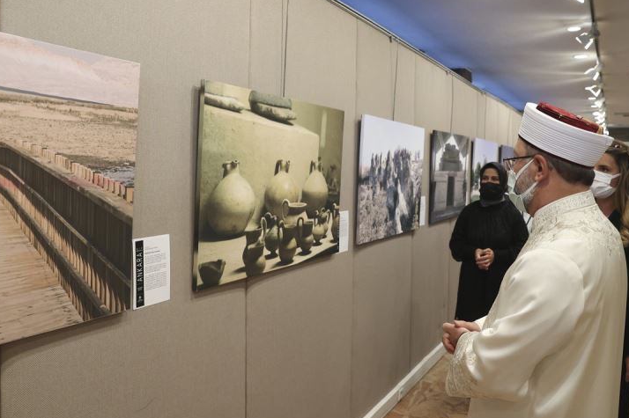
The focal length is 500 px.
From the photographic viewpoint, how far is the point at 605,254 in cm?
162

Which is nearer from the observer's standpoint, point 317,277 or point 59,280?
point 59,280

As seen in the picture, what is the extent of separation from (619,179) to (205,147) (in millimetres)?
2248

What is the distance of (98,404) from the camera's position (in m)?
1.64

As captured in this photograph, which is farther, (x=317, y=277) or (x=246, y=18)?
(x=317, y=277)

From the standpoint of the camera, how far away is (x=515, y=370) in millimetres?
1540

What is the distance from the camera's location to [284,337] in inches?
104

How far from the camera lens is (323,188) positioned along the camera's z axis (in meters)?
2.83

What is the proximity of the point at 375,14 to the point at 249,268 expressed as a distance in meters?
3.30

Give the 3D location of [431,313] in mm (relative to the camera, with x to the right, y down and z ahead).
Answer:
(1167, 1050, 5041)

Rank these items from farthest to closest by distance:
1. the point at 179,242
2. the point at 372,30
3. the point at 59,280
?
the point at 372,30
the point at 179,242
the point at 59,280

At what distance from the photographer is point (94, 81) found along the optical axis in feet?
4.95

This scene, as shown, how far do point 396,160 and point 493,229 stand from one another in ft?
3.12

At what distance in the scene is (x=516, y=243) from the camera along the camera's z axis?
3969mm

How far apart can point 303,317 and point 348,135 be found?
3.85 ft

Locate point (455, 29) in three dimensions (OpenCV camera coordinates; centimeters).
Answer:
(139, -178, 503)

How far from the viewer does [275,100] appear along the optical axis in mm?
2346

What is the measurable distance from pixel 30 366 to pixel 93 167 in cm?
61

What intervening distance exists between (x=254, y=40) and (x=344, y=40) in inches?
37.7

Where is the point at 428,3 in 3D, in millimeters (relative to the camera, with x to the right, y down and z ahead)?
(961, -1738, 4281)

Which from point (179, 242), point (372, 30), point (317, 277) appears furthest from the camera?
point (372, 30)

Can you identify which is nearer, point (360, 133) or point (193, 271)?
point (193, 271)

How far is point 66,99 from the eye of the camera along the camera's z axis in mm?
1430
